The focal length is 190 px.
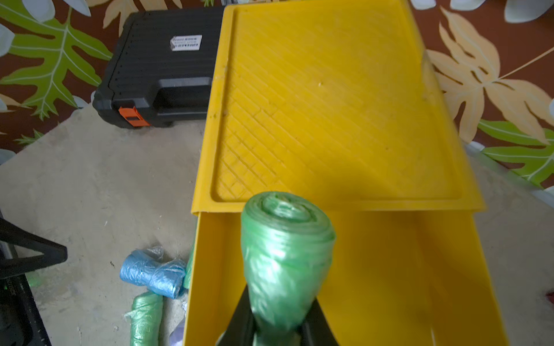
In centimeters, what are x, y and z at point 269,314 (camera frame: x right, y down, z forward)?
(-0.2, 4.3, 6.3)

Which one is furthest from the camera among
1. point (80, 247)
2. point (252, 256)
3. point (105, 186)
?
point (105, 186)

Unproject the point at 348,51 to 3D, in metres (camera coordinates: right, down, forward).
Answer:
(0.065, -0.100, 0.172)

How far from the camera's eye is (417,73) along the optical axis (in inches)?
6.21

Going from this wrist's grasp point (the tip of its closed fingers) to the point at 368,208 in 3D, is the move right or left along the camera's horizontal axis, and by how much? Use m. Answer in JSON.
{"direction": "right", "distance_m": 0.057}

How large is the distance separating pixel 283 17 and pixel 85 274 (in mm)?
475

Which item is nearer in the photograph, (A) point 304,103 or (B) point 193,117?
(A) point 304,103

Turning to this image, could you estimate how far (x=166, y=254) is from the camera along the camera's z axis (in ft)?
1.100

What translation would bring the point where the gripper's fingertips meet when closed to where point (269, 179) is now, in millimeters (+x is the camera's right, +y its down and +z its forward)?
(-5, -46, 41)

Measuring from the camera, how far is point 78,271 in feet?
1.098

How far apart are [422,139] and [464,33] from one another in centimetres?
29.7

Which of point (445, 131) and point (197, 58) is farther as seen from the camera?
point (197, 58)

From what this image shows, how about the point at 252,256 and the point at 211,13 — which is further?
the point at 211,13

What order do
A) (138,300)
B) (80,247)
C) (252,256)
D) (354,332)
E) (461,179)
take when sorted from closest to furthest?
(252,256), (461,179), (354,332), (138,300), (80,247)

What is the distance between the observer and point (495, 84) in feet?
1.009

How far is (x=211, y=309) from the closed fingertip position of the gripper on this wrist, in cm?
8.7

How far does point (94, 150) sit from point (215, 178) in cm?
45.6

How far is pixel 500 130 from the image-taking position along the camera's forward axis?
341 mm

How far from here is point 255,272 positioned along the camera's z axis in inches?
2.55

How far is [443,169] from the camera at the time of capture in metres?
0.130

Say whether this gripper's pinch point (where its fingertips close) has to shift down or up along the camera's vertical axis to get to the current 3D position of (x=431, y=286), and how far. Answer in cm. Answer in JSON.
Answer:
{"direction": "down", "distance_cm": 3.6}

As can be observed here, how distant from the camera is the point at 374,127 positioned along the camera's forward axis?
145mm

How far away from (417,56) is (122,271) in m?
0.449

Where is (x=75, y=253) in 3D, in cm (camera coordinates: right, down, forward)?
(-35.8, 13.4, 34.6)

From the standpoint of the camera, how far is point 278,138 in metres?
0.147

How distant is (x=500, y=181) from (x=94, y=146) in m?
0.806

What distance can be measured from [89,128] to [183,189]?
28.5cm
